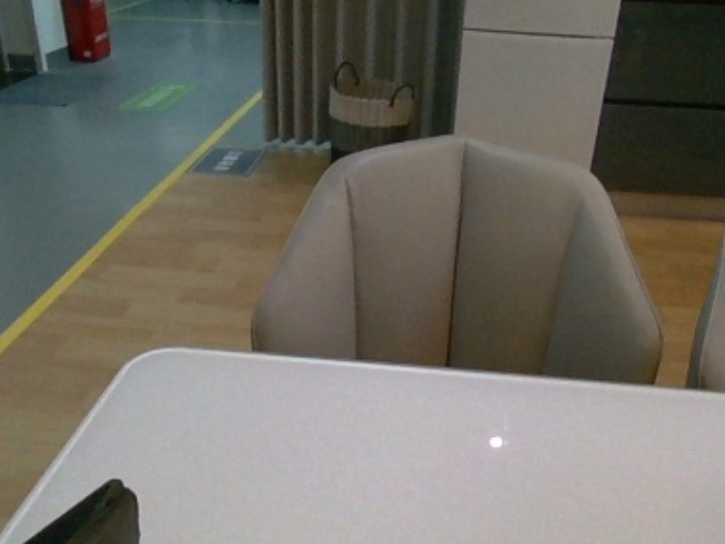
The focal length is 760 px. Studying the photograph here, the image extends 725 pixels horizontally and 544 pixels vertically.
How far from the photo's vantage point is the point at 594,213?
0.90 metres

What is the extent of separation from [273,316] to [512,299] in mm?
295

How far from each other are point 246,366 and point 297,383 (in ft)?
0.22

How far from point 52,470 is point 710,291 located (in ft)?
2.34

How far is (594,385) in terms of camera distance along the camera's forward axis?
79.5cm

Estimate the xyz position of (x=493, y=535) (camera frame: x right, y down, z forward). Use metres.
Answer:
(0.105, 0.210, 0.586)

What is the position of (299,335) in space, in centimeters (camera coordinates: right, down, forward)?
(-7.6, 7.9, 92.6)

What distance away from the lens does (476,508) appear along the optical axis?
0.62m

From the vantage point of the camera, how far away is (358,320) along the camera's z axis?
38.58 inches

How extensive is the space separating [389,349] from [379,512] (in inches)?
15.39

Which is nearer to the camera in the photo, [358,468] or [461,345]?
[358,468]

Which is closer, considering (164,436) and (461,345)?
(164,436)

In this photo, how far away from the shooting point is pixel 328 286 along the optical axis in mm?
937

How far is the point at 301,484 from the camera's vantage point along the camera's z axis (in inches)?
25.32

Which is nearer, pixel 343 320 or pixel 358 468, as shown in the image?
pixel 358 468

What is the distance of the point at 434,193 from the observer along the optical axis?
93.2 cm

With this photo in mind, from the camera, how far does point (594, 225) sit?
895 mm
